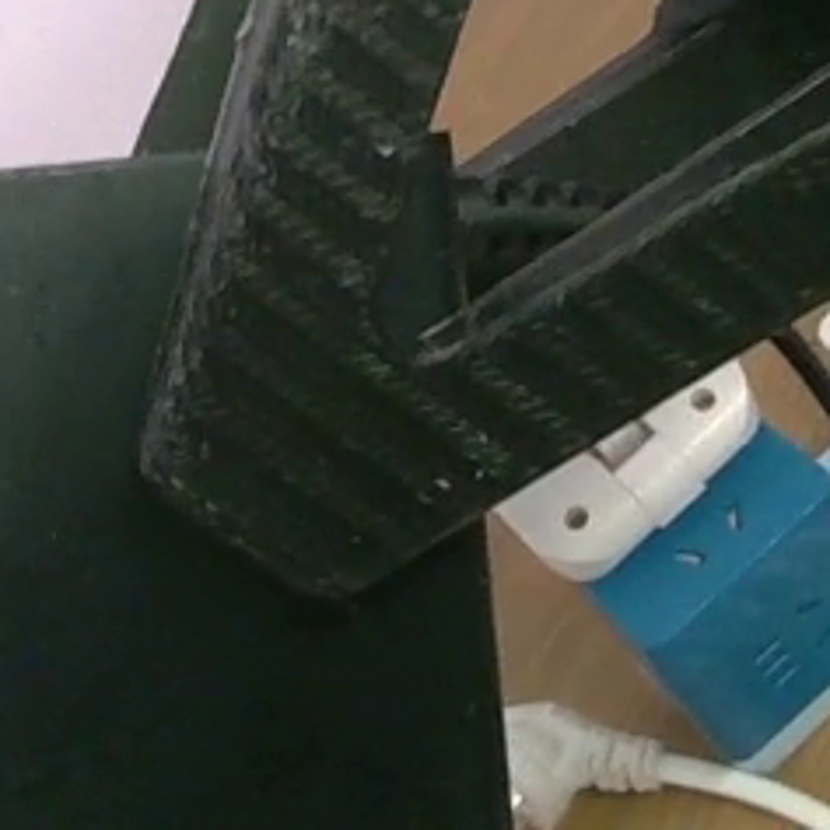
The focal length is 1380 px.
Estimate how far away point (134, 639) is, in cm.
8.3
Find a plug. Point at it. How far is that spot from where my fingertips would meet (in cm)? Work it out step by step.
Where the fingertips would meet: pixel (408, 728), depth ≈ 9.5 cm
Plug: pixel (586, 516), depth ≈ 31.8 cm
Forward = object depth - fingertip depth = 31.8 - 9.5 = 22.3 cm
Right of the fingertips ≈ 4.3 cm
Down from the fingertips ≈ 3.1 cm
Distance = √(forward² + right² + down²) = √(22.3² + 4.3² + 3.1²) = 22.9 cm
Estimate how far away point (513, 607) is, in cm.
43.4
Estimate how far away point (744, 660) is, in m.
0.314
